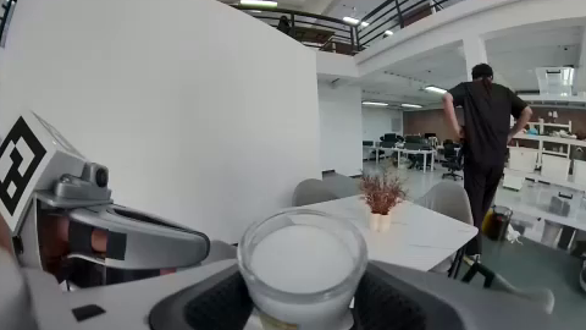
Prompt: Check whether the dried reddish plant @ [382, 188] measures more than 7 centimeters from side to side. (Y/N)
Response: Y

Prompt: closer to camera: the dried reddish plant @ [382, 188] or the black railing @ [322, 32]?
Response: the dried reddish plant

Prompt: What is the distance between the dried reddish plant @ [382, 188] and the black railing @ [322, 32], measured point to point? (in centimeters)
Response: 426.8 centimeters

